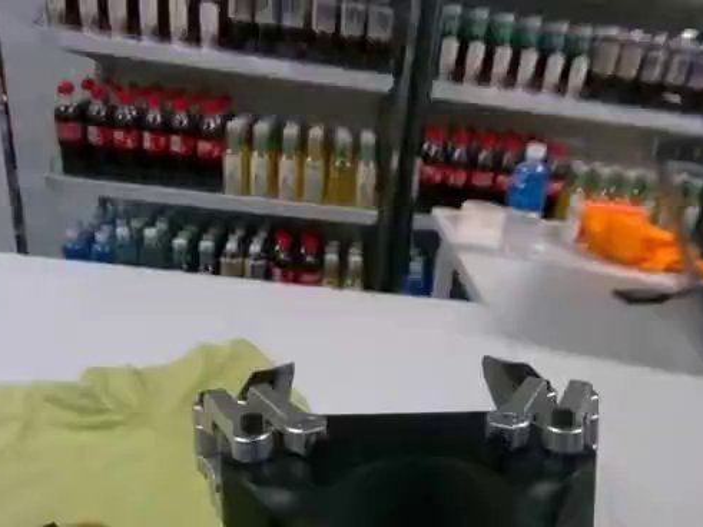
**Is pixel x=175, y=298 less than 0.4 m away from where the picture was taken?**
no

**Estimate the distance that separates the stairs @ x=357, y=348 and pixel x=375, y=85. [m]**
not in view

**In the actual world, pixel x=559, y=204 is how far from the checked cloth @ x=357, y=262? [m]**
checked cloth not visible

